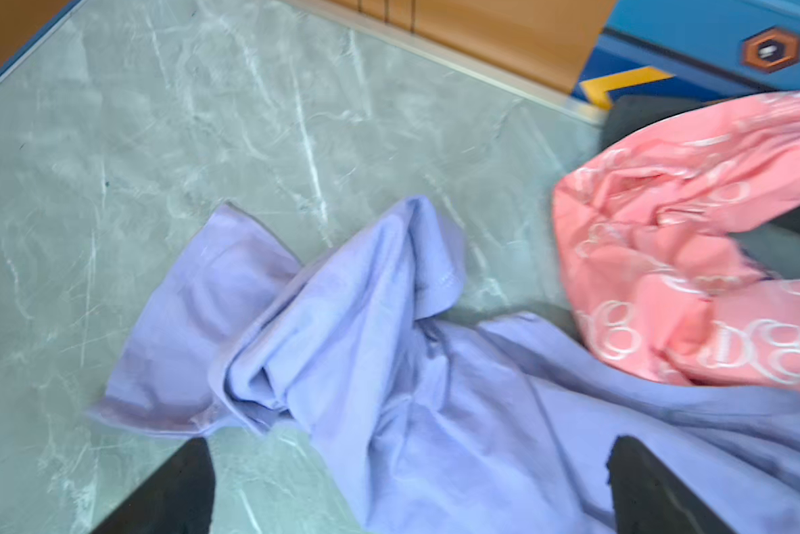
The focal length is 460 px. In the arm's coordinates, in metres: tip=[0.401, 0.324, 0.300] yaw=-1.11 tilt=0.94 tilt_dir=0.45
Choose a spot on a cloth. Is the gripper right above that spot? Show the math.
Cloth: pixel (478, 404)
Where the gripper would land: (404, 452)
Error right in the picture ≈ 0.052 m
Error up in the picture ≈ 0.028 m
Picture right, in the arm's axes = (cos(yaw), sin(yaw)) = (cos(-1.11), sin(-1.11)) = (0.445, -0.896)
Picture up, in the arm's axes = (-sin(yaw), cos(yaw)) = (0.896, 0.445)
Move = error right × picture right + error up × picture up = 0.052 × (0.445, -0.896) + 0.028 × (0.896, 0.445) = (0.048, -0.034) m
New position = tip + move = (0.401, 0.324) + (0.048, -0.034) = (0.449, 0.290) m
Distance to move = √(0.048² + (-0.034)²) = 0.059 m
Lined up (within 0.02 m)? 0.059 ≥ 0.02, so no
